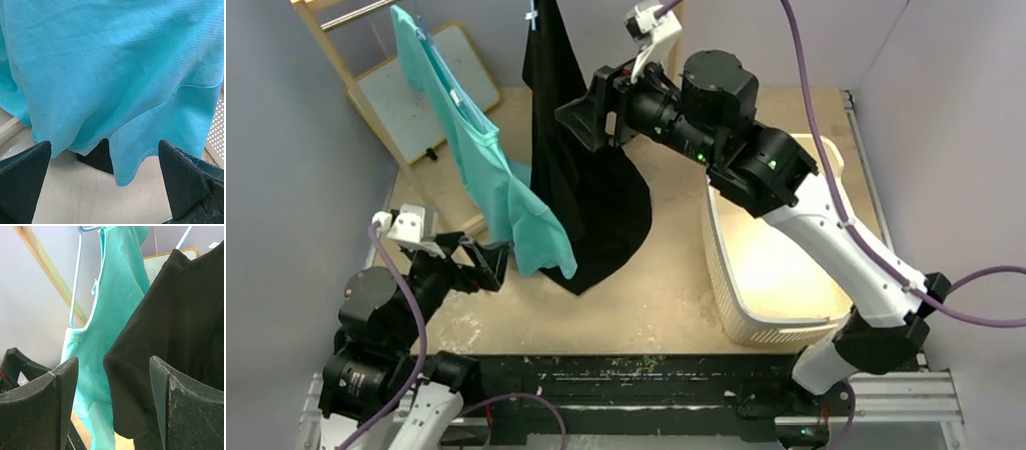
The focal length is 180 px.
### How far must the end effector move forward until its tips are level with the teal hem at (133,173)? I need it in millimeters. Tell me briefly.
Close to 17mm.

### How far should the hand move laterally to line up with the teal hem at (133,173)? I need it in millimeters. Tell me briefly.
My estimate is 33mm to the right.

